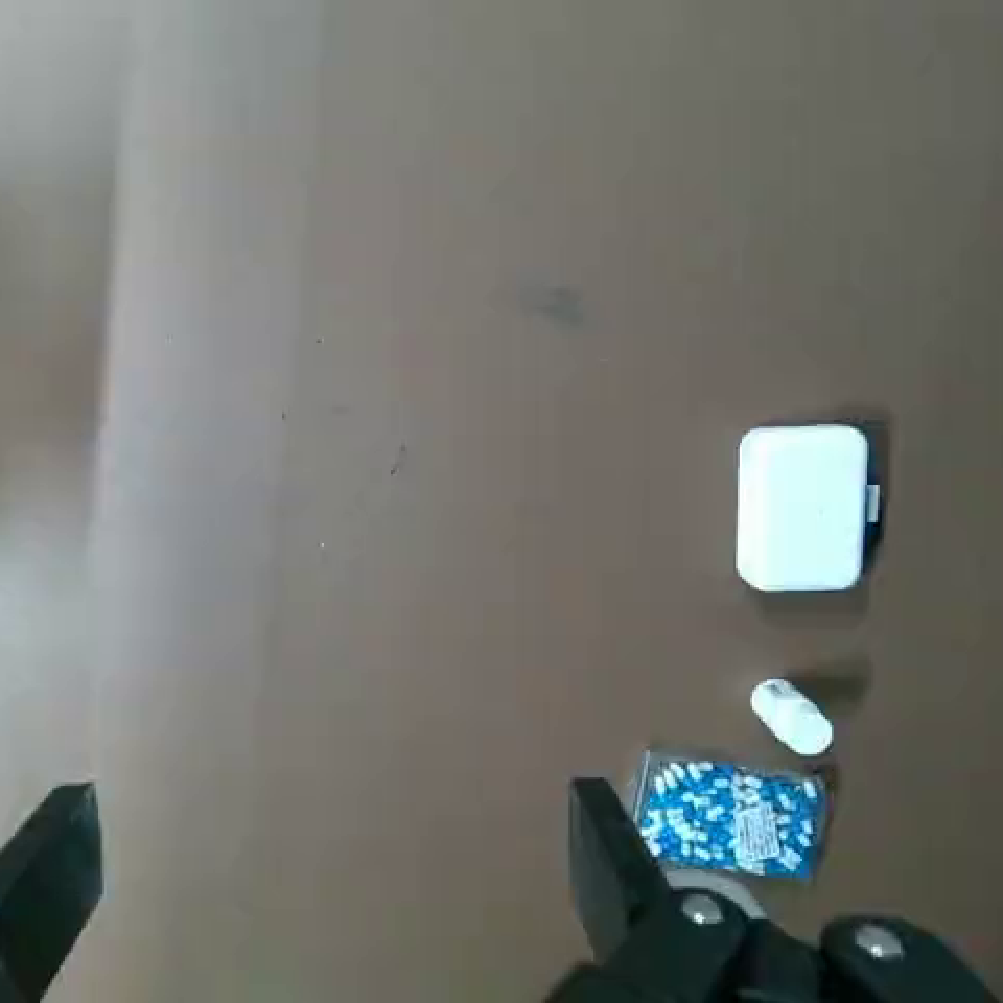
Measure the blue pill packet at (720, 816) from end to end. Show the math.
Actual size ≈ 13.8 cm
Edge pixels: (636, 805), (825, 830)
Apparent size = sqrt((825 - 636)^2 + (830 - 805)^2) = 191 px
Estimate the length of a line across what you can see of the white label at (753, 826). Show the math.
Actual size ≈ 3.9 cm
Edge pixels: (750, 807), (759, 858)
Apparent size = sqrt((759 - 750)^2 + (858 - 807)^2) = 52 px
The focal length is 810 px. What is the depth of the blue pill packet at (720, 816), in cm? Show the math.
Distance from the camera = focal length * actual size / apparent size = 810 * 13.8 / 191 = 58.5 cm
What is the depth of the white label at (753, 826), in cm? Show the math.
Distance from the camera = focal length * actual size / apparent size = 810 * 3.9 / 52 = 60.8 cm
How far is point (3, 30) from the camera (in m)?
0.523
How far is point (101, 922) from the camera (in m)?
0.631
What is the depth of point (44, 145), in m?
0.534
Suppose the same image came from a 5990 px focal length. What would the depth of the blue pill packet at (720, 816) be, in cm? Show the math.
Distance from the camera = focal length * actual size / apparent size = 5990 * 13.8 / 191 = 432.8 cm
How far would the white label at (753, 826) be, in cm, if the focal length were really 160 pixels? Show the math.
Distance from the camera = focal length * actual size / apparent size = 160 * 3.9 / 52 = 12.0 cm
